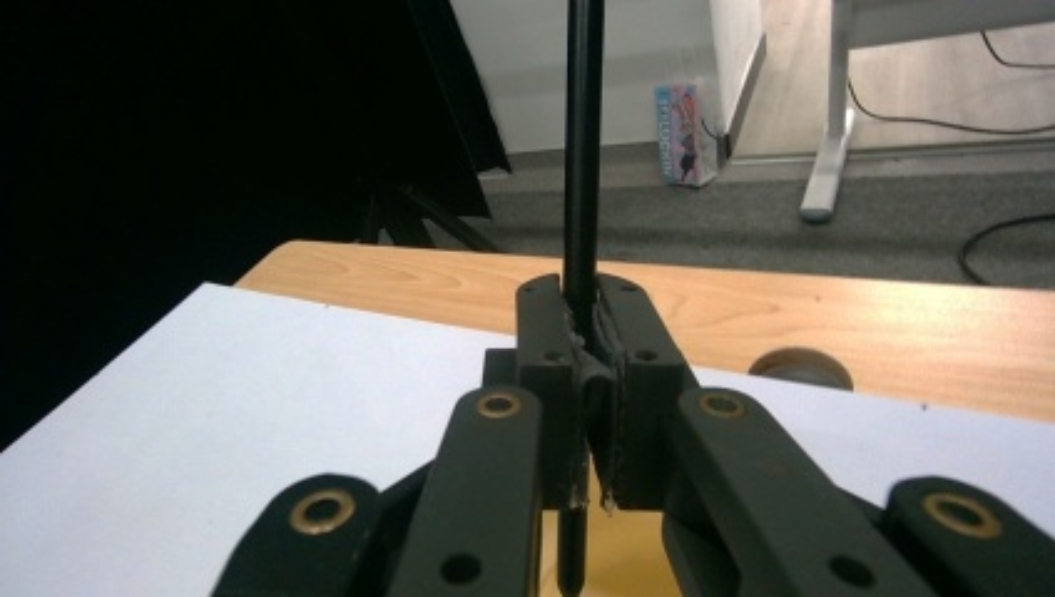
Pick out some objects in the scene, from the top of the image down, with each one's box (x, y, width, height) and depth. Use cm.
black curtain: [0, 0, 508, 448], 95.4 cm
white metal table leg: [799, 0, 54, 224], 127.5 cm
colourful box: [654, 85, 63, 102], 153.7 cm
white paper sheet: [0, 286, 1055, 311], 35.3 cm

